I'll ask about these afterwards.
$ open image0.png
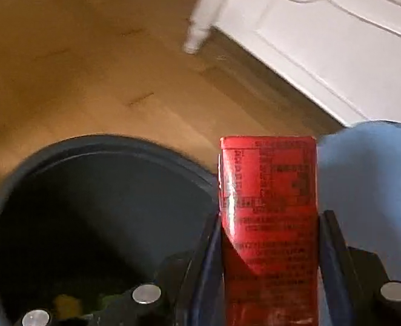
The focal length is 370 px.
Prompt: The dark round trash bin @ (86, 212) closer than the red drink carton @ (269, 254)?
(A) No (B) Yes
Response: A

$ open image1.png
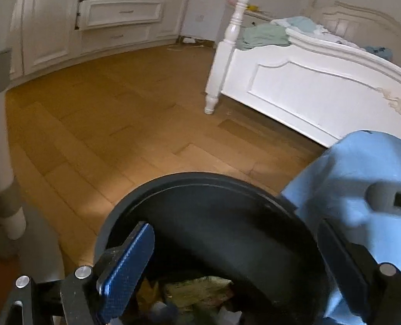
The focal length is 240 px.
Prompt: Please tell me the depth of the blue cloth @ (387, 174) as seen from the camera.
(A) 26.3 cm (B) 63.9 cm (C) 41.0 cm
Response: A

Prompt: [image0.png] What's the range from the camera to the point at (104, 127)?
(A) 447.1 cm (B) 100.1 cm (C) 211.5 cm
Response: B

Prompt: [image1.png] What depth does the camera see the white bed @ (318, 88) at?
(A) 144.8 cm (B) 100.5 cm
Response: B

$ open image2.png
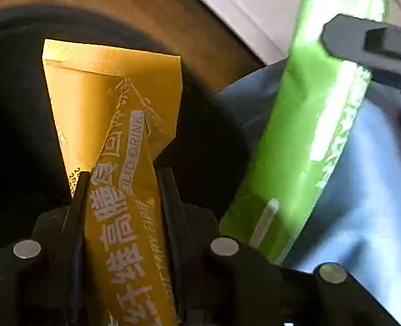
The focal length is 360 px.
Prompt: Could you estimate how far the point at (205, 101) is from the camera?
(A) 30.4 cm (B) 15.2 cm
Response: A

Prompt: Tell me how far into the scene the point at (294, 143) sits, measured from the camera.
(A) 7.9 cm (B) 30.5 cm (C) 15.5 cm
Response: C

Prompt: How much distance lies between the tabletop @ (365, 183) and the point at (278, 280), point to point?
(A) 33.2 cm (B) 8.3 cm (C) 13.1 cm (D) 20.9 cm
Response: C

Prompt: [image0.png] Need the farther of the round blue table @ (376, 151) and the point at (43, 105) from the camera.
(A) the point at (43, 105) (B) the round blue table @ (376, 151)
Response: A

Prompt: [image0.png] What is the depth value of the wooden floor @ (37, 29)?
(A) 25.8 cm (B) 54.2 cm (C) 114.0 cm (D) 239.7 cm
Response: C

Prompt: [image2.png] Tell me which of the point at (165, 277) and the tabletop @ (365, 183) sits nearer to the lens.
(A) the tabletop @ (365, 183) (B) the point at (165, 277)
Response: B

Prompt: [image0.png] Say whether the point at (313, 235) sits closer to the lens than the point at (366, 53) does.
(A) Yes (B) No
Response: A

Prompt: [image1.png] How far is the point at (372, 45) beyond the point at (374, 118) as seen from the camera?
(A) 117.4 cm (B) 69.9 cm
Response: A

